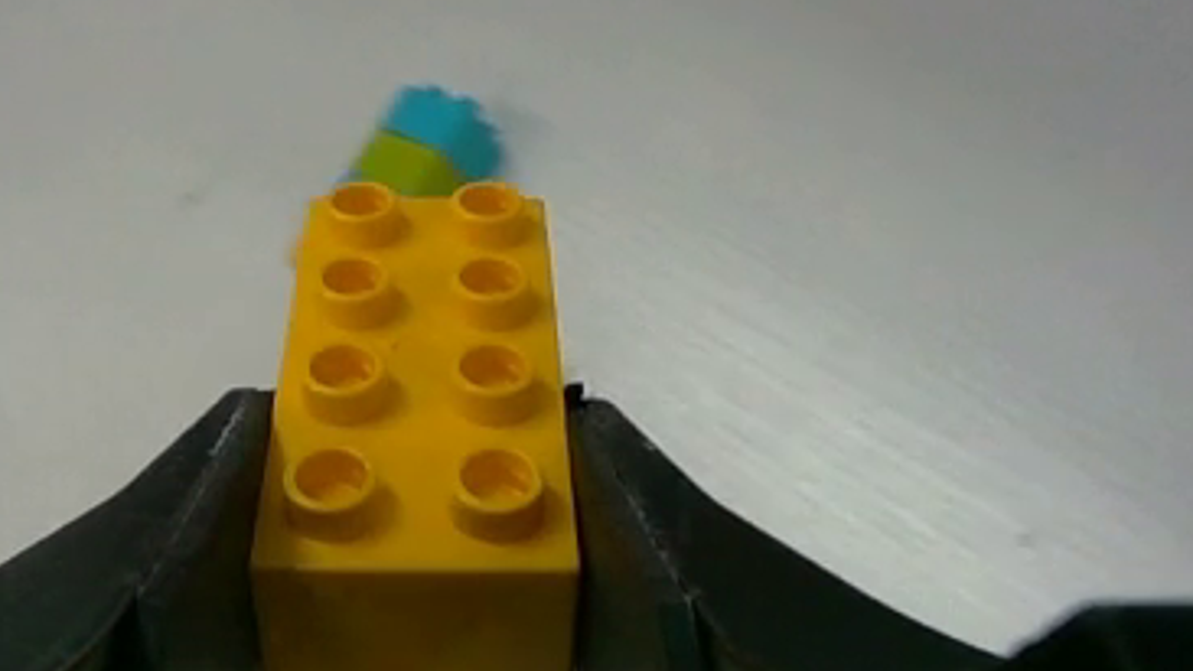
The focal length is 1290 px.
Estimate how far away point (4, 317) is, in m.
0.522
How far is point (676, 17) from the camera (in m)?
0.452
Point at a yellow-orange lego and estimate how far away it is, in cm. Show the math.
Location: (415, 542)
Edge pixels: (272, 436), (565, 436)
Size in the image = 565 - 272 = 293 px
Real size: about 3.0 cm
Distance = focal length * real size / size in the image = 1290 * 3.0 / 293 = 13.2 cm
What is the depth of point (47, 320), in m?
0.510
